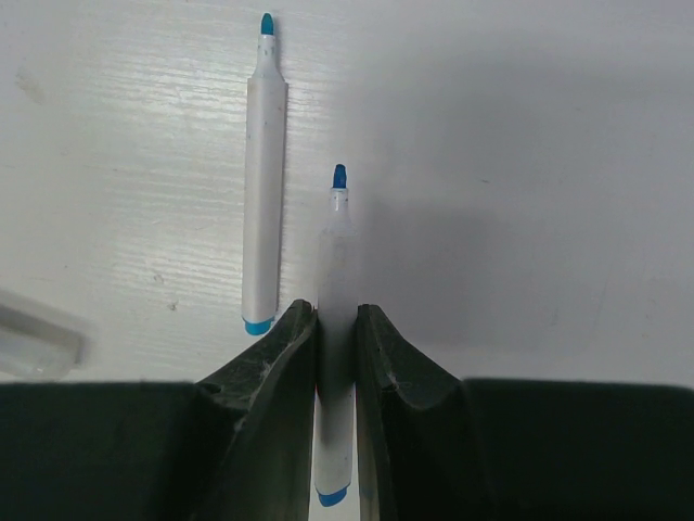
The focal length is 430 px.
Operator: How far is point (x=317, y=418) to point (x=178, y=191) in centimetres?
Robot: They're about 9.5 centimeters apart.
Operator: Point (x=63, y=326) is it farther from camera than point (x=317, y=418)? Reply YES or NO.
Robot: YES
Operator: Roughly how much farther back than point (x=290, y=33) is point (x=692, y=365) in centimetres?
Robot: Estimated 3.5 centimeters.
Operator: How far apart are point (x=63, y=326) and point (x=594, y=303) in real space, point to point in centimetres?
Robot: Estimated: 21.6 centimeters.
